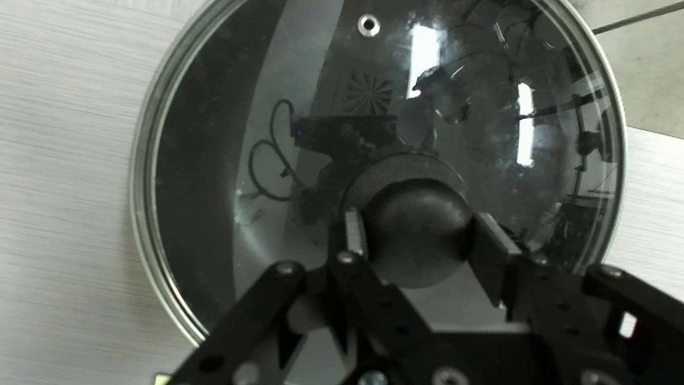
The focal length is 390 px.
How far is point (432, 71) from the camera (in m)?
0.210
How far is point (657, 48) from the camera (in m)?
1.237
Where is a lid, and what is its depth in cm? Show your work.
Location: (307, 89)
Edge pixels: (132, 185), (618, 95)
Span in pixels = √((618 − 132)² + (185 − 95)²) = 494 px
Actual span ≈ 26.3 cm
Distance = focal length × actual span ÷ span in pixels = 390 × 26.3 ÷ 494 = 20.8 cm
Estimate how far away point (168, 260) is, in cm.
21.2
